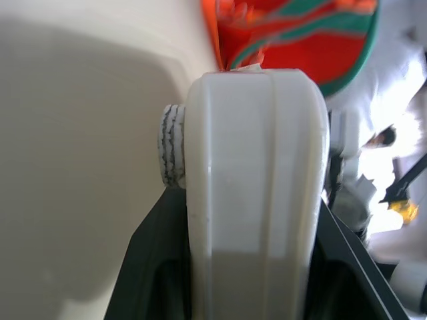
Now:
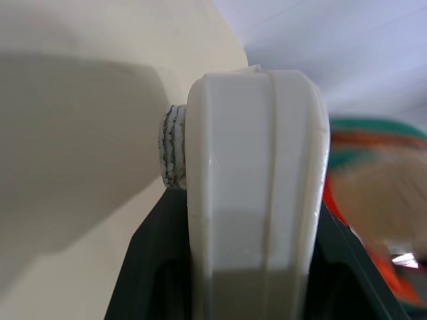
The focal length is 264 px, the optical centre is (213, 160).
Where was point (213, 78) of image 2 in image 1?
moved
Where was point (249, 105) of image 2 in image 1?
moved
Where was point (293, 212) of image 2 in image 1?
moved
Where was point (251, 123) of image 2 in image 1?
moved
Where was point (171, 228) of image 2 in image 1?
on the gripper
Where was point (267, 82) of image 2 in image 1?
moved
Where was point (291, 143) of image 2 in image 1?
moved
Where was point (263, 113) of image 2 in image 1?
moved
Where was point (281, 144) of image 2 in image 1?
moved
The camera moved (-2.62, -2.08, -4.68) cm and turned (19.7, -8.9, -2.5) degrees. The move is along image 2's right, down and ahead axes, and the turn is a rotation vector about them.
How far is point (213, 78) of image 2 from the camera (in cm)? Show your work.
Match in image 1: it moved, so can't triangulate
Depth by eye ≈ 6.2 cm
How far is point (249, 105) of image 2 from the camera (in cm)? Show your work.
Match in image 1: it moved, so can't triangulate
Depth by eye ≈ 5.8 cm
